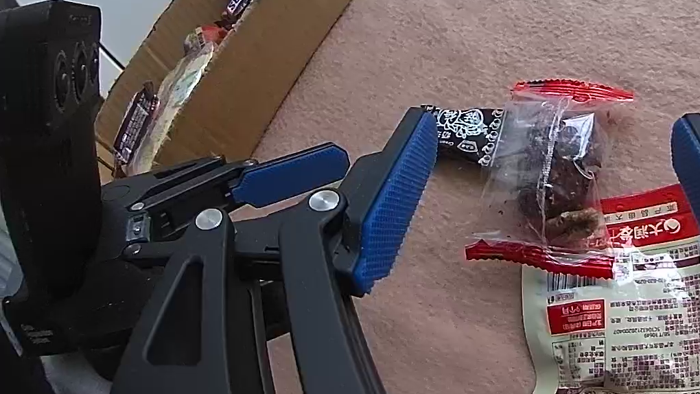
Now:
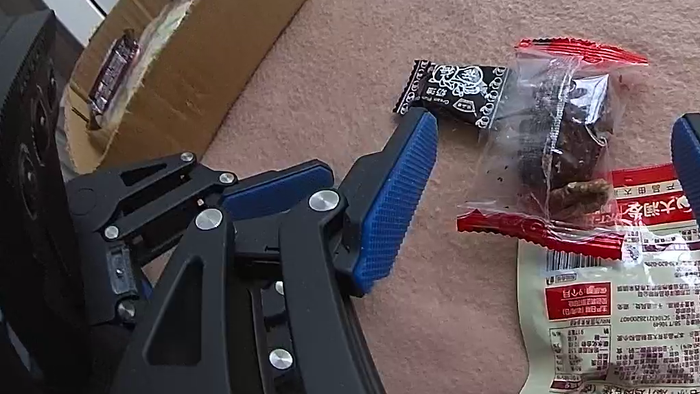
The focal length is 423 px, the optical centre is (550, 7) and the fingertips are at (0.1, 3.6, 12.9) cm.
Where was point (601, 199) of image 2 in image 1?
[592, 226]
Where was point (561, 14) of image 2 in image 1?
[552, 56]
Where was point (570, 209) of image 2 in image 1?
[564, 236]
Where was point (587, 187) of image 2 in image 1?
[578, 215]
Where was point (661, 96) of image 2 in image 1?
[648, 128]
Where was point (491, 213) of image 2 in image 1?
[495, 242]
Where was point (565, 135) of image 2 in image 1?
[556, 171]
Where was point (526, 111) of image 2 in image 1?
[521, 150]
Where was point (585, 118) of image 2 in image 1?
[574, 154]
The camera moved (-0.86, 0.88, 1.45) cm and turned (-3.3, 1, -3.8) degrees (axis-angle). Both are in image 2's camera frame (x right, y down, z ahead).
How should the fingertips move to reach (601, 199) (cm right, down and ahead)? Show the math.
Match in image 1: (592, 226)
Lens distortion: significant, but it mostly cancels in the depth
Without the rotation = (592, 226) rotated by (3.3, -1, 3.8) degrees = (570, 198)
Parallax in x = 570 - 601 = -31 px
Pixels from centre = 570 - 550 = 20 px
Depth = (focal length × move right - pixels from centre × move ahead) / parallax = (423 × (-0.86) - 20 × 1.45) / (-31) = (-363.78 - 29) / (-31) = -392.78 / (-31) = 12.7 cm
Right of the camera ≈ 1.7 cm
Down from the camera ≈ 6.3 cm
From the fingertips = (right, down, depth) - fingertips = (1.7, 6.3, 12.7) - (0.1, 3.6, 12.9) = (1.6, 2.7, -0.2) cm
Between the fingers? no
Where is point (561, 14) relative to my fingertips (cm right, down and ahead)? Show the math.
Match in image 1: (552, 56)
Lens distortion: small
Without the rotation = (552, 56) rotated by (3.3, -1, 3.8) degrees = (542, 31)
Parallax in x = 542 - 561 = -19 px
Pixels from centre = 542 - 550 = -8 px
Depth = (focal length × move right - pixels from centre × move ahead) / parallax = (423 × (-0.86) - (-8) × 1.45) / (-19) = (-363.78 - (-11.6)) / (-19) = -352.18 / (-19) = 18.5 cm
Right of the camera = (x - centre x) × depth / focal length = (561 - 550) × 18.5 / 423 = 0.5 cm
Down from the camera = (y - centre y) × depth / focal length = (14 - 7) × 18.5 / 423 = 0.3 cm
From the fingertips = (right, down, depth) - fingertips = (0.5, 0.3, 18.5) - (0.1, 3.6, 12.9) = (0.4, -3.3, 5.6) cm
Between the fingers? no
